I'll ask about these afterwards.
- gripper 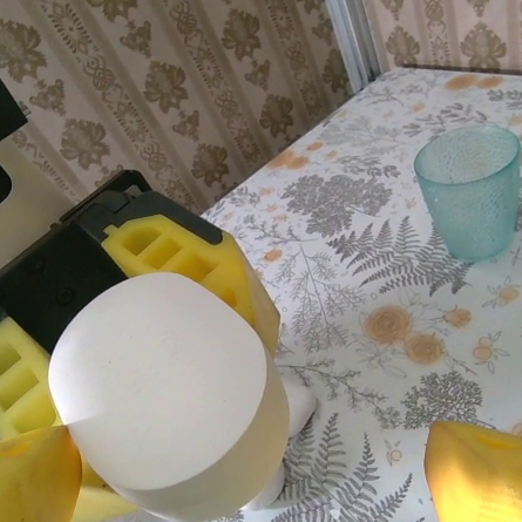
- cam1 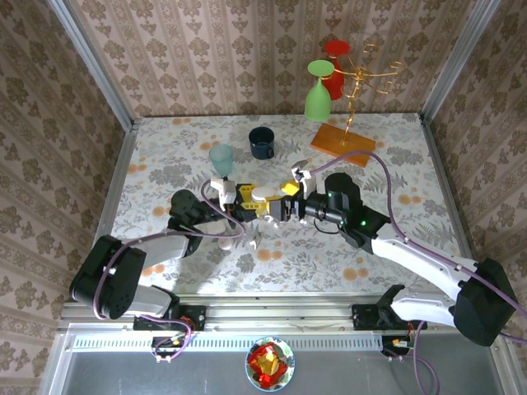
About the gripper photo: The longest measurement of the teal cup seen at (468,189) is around 0.114 metres.
